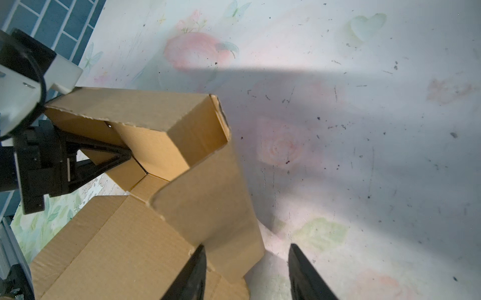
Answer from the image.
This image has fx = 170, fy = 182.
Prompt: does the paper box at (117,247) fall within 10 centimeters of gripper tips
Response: Nope

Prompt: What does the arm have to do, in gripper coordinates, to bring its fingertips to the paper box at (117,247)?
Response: Left: 15.1 centimeters / down: 9.4 centimeters / forward: 7.6 centimeters

